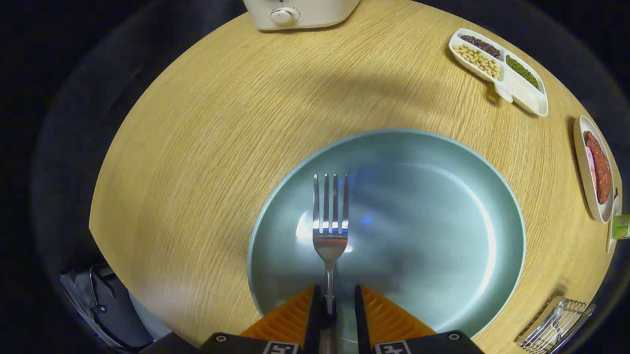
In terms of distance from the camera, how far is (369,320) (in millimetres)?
83

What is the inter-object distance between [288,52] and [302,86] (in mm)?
82

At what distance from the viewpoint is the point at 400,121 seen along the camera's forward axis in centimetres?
18.0

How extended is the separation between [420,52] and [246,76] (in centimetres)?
21.9

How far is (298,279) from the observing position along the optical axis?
0.141 m

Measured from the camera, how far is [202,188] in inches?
7.55

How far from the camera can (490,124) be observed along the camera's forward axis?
0.163 m

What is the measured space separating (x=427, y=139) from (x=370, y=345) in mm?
151

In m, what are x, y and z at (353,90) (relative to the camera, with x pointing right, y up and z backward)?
(0.036, 0.103, -0.198)

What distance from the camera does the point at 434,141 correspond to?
0.137 m

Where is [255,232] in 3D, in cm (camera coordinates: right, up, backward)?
(-4.0, -4.1, -13.4)

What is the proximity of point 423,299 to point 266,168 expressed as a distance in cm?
18.8

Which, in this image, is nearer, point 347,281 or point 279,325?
point 279,325

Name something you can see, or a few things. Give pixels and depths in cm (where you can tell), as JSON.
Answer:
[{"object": "round wooden table", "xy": [230, 123], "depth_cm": 20.6}, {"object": "small dish", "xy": [592, 168]}, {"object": "white divided dish", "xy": [499, 70]}, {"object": "wire cutlery holder", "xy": [557, 333]}, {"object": "metal fork", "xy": [330, 232], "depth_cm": 14.5}, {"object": "small green carton", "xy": [627, 226]}]

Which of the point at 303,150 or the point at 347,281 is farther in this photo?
the point at 303,150

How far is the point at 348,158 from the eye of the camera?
0.487ft

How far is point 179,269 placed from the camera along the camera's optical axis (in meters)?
0.177
